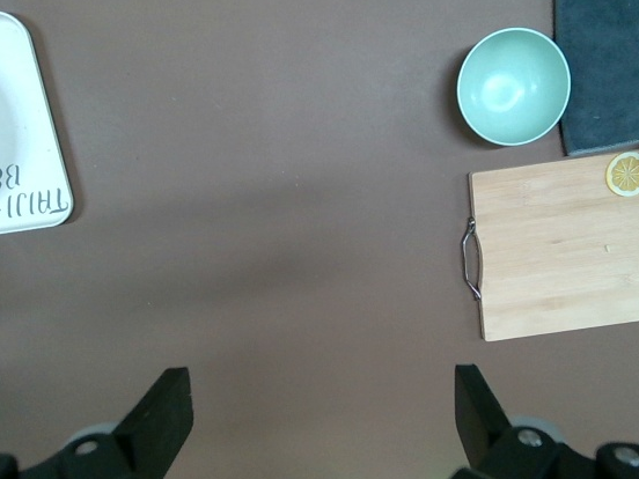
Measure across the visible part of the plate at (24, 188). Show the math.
Actual size ≈ 25.0 cm
Edges: (26, 30), (26, 229)
Apparent size = 229 - 30 = 199 px
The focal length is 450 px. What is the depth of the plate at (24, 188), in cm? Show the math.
Depth = focal length · actual size / apparent size = 450 · 25.0 / 199 = 56.5 cm
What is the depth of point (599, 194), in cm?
58.5
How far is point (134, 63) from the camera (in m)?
0.554
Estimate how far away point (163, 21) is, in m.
0.546
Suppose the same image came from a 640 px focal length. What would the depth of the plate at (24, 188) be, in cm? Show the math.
Depth = focal length · actual size / apparent size = 640 · 25.0 / 199 = 80.4 cm
